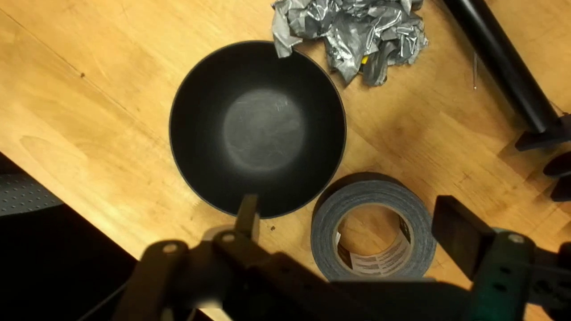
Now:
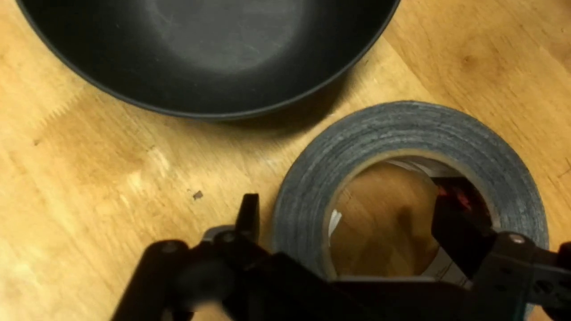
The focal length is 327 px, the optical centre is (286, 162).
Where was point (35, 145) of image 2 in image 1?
[191, 220]
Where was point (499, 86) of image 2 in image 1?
[419, 140]
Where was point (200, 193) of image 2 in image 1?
[273, 227]
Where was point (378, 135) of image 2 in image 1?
[349, 200]
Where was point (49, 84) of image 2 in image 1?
[188, 190]
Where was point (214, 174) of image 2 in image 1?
[278, 216]
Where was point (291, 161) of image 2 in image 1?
[315, 203]
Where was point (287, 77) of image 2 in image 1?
[303, 170]
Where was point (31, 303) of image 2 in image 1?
hidden
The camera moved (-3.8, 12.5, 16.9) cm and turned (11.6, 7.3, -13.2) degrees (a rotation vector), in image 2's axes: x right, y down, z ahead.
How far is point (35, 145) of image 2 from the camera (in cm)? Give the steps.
In image 1: (191, 220)
Lens distortion: small
Without the rotation = (191, 220) rotated by (-11.6, -7.3, 13.2) degrees = (117, 265)
Shift in y = 265 - 145 = 120 px
Pixels from centre = 265 - 162 = 103 px
Depth = (focal length · move down - pixels from centre · move ahead) / shift = (327 · 12.5 - 103 · 16.9) / 120 = (4087.5 - 1740.7) / 120 = 2346.8 / 120 = 19.6 cm
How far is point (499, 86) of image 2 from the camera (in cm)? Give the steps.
In image 1: (419, 140)
Lens distortion: small
Without the rotation = (419, 140) rotated by (-11.6, -7.3, 13.2) degrees = (368, 231)
Shift in y = 231 - 86 = 145 px
Pixels from centre = 231 - 162 = 69 px
Depth = (focal length · move down - pixels from centre · move ahead) / shift = (327 · 12.5 - 69 · 16.9) / 145 = (4087.5 - 1166.1) / 145 = 2921.4 / 145 = 20.1 cm
